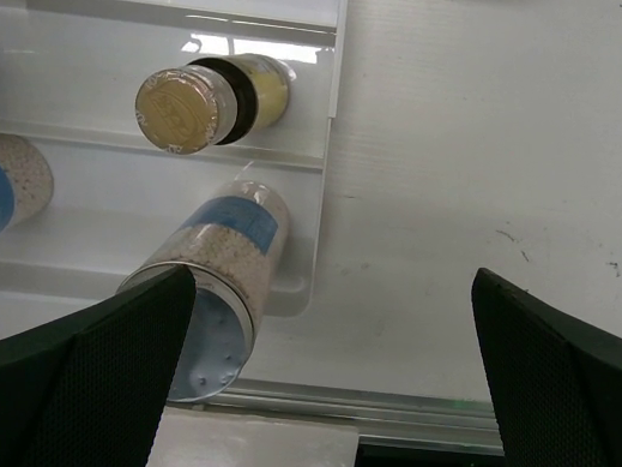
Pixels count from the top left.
**Question:** is it lined up with the blue label at (243, 215) within 40 mm or not
Write 1 for yes and 0 for no.
**Answer:** 0

**Question:** Distance from the end of the fingers to the white tray at (72, 27), please. Report lengths in mm.
**Answer:** 253 mm

**Question:** how far is the blue label at (243, 215) in front of gripper along the direction its pointing
Report lengths in mm.
**Answer:** 82 mm

